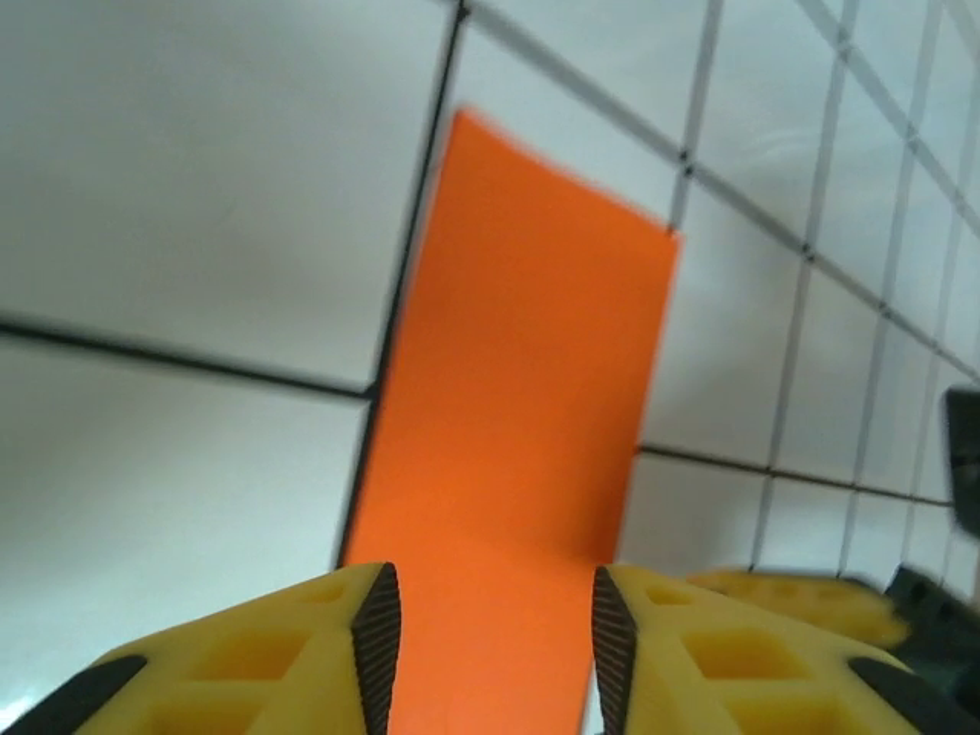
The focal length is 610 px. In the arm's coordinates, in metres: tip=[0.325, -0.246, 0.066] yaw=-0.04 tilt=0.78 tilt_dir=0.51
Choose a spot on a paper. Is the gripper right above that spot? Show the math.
Paper: pixel (521, 383)
Spot straight below the gripper: (330, 505)
Gap right in the image ≈ 0.057 m
Gap up in the image ≈ 0.024 m
Image right, in the arm's axes = (cos(yaw), sin(yaw)) = (cos(-0.04), sin(-0.04)) = (0.999, -0.040)
Image up, in the arm's axes = (-sin(yaw), cos(yaw)) = (0.040, 0.999)
Move = gap right · image right + gap up · image up = 0.057 · (0.999, -0.040) + 0.024 · (0.040, 0.999) = (0.058, 0.022) m
Target = tip + move = (0.325, -0.246) + (0.058, 0.022) = (0.383, -0.224) m
Length of the move = √(0.058² + 0.022²) = 0.062 m
Lined up (within 0.02 m)? 0.062 ≥ 0.02, so no
